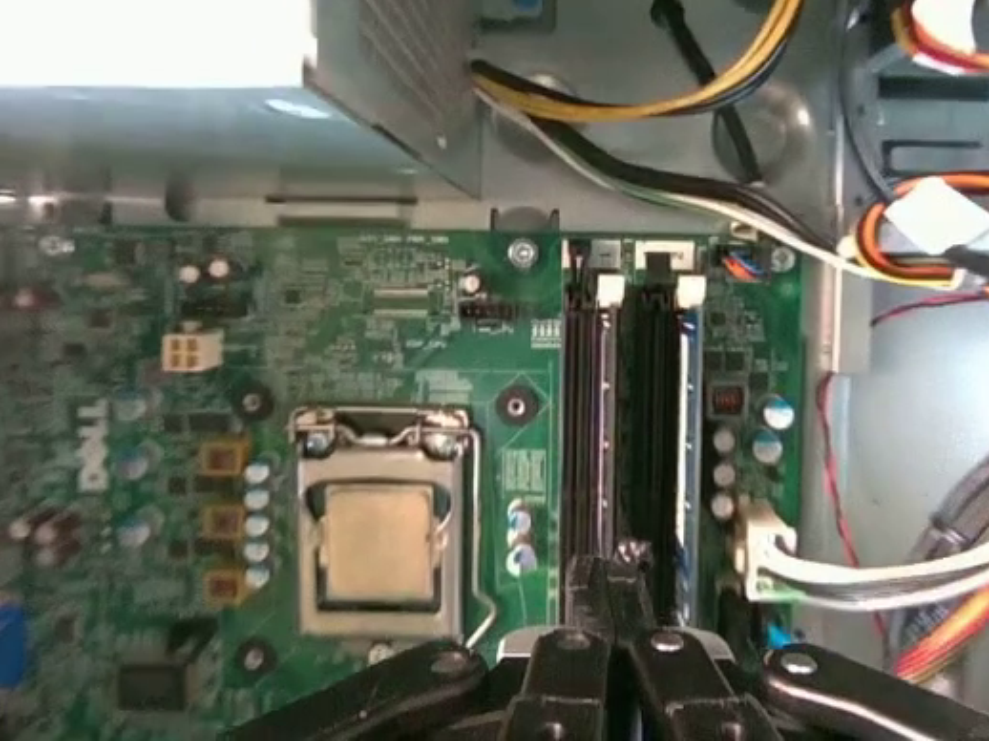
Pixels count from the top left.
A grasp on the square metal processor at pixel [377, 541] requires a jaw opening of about three centimetres.
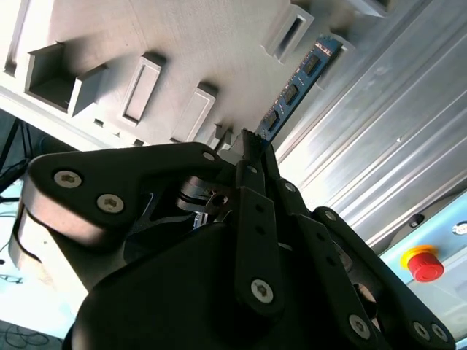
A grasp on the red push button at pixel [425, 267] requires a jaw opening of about three centimetres.
